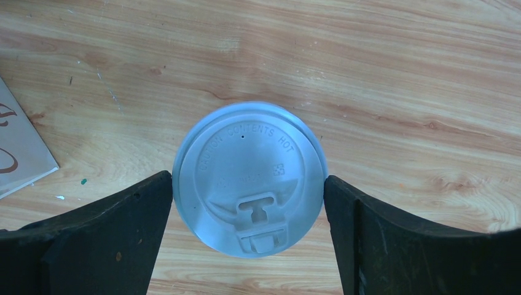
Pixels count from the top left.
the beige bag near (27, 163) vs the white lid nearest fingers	the white lid
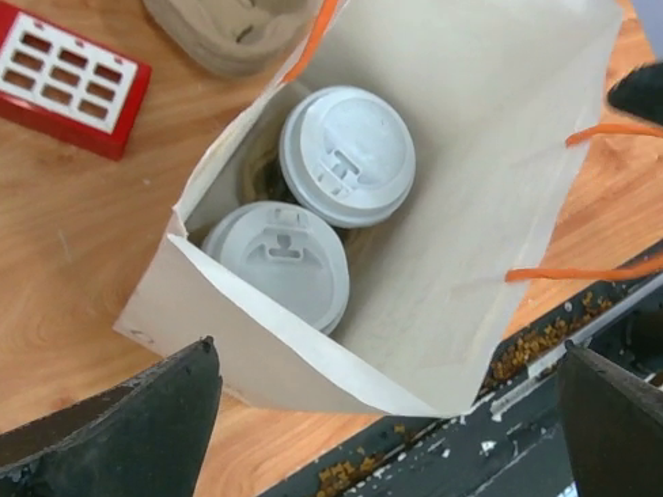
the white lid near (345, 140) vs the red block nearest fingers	the white lid
